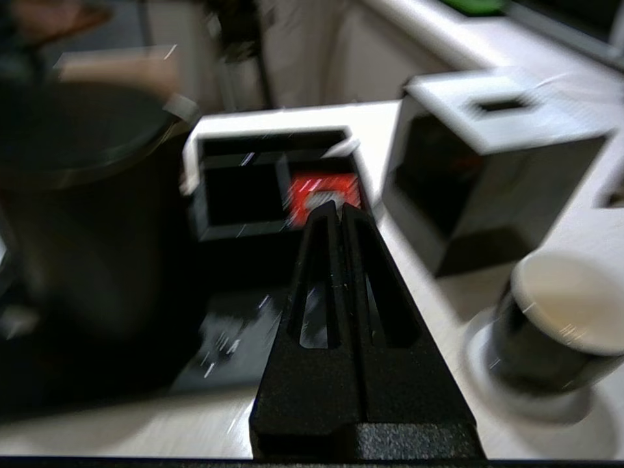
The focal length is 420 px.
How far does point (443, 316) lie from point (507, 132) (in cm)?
17.0

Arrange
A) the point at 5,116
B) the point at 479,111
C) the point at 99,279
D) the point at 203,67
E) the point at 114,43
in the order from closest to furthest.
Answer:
the point at 5,116 → the point at 99,279 → the point at 479,111 → the point at 114,43 → the point at 203,67

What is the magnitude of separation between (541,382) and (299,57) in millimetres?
1744

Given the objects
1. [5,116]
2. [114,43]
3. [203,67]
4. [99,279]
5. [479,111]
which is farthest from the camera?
[203,67]

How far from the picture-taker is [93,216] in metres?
0.250

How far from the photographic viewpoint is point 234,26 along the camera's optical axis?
140.9cm

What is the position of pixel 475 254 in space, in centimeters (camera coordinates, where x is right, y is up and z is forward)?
(16.0, -2.0, 41.6)

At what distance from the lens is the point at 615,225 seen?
509mm

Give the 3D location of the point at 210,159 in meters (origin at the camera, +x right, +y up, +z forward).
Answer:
(-0.103, 0.075, 0.429)

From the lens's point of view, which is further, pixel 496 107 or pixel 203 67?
pixel 203 67

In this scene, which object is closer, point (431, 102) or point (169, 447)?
point (169, 447)

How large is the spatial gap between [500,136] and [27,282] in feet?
1.232

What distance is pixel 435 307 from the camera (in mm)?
402

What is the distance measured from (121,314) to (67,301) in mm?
38

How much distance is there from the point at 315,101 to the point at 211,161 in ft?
5.453

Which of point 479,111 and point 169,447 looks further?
point 479,111

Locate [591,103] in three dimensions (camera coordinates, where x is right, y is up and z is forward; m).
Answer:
(0.488, 0.228, 0.747)

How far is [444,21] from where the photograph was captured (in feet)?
3.504

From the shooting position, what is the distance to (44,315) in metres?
0.329

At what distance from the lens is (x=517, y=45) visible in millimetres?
956

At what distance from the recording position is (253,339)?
0.357m

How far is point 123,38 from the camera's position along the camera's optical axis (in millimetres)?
1268

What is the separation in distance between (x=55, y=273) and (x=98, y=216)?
6.4 cm
